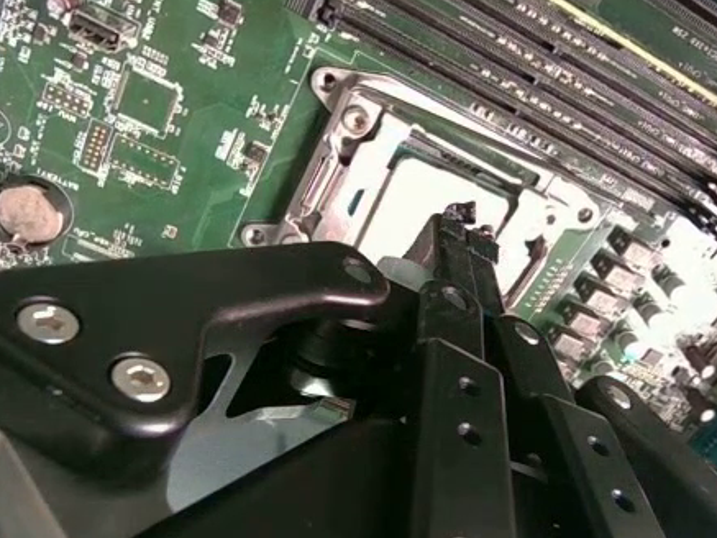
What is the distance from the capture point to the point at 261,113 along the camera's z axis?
200 millimetres

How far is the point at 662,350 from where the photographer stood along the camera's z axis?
0.239 m

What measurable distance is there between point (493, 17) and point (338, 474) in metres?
0.147

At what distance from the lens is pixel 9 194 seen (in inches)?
8.12

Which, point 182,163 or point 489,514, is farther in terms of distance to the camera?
point 182,163

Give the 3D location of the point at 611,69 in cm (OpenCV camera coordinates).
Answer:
(7.5, -5.9, 18.9)

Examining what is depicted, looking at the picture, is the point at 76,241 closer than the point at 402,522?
No

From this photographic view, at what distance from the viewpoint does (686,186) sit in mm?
204

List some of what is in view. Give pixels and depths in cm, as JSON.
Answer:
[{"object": "cover", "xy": [347, 122], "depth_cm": 19.3}]

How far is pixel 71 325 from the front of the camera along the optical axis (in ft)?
0.249

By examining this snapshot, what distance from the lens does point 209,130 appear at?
7.96 inches

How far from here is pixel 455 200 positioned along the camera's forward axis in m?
0.202

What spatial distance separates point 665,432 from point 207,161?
0.153 m

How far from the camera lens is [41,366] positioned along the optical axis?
0.226 ft

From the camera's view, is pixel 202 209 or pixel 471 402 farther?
pixel 202 209

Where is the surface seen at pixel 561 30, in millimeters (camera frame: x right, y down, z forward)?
(58, -68, 183)

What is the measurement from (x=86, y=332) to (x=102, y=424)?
0.043ft

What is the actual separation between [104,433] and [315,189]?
143 millimetres
